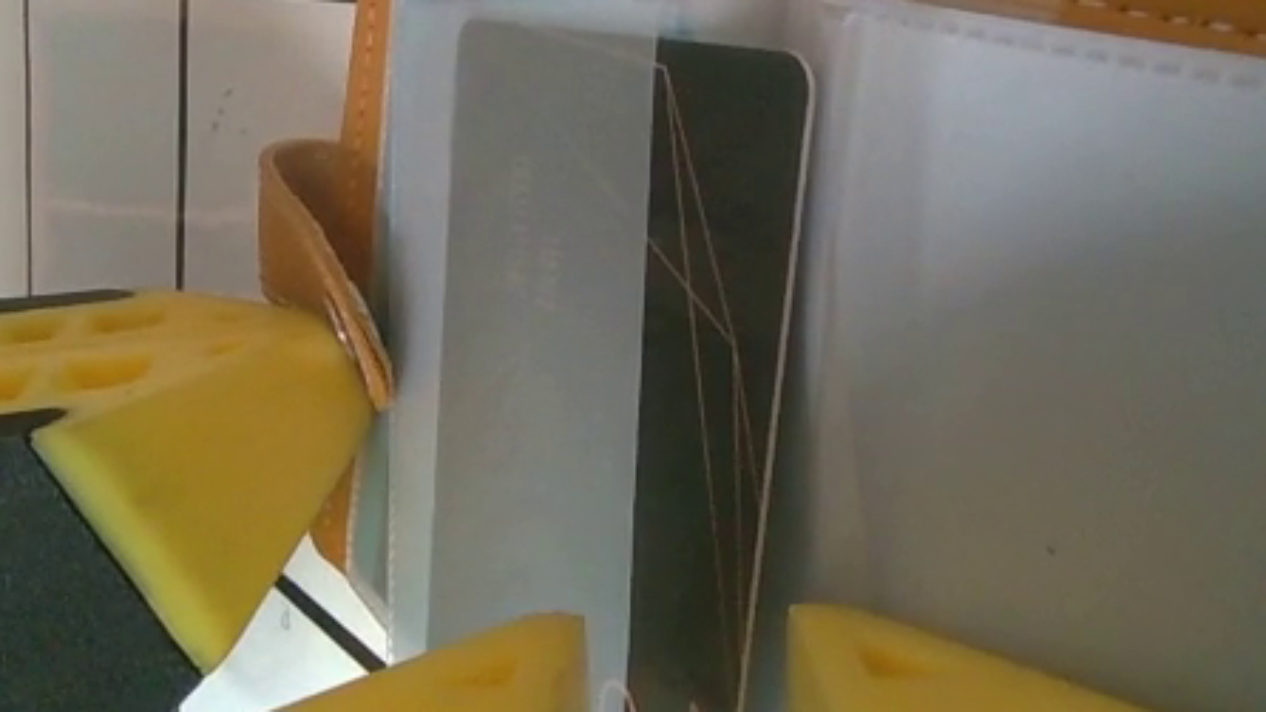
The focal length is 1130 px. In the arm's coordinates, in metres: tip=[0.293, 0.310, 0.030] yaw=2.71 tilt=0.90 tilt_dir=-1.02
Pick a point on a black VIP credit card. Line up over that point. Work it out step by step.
Black VIP credit card: at (722, 356)
Where the gripper would land: (752, 642)
Gap right in the picture: about -0.002 m
Gap up in the picture: about 0.026 m
Picture right, in the arm's axes = (cos(yaw), sin(yaw)) = (cos(2.71), sin(2.71)) = (-0.908, 0.418)
Picture up, in the arm's axes = (-sin(yaw), cos(yaw)) = (-0.418, -0.908)
Move = gap right * picture right + gap up * picture up = -0.002 * (-0.908, 0.418) + 0.026 * (-0.418, -0.908) = (-0.009, -0.024) m
Goal = tip + move = (0.293, 0.310) + (-0.009, -0.024) = (0.284, 0.286) m
Distance to move = sqrt((-0.009)^2 + (-0.024)^2) = 0.026 m
Already lined up (within 0.02 m)? 0.026 >= 0.02, so no
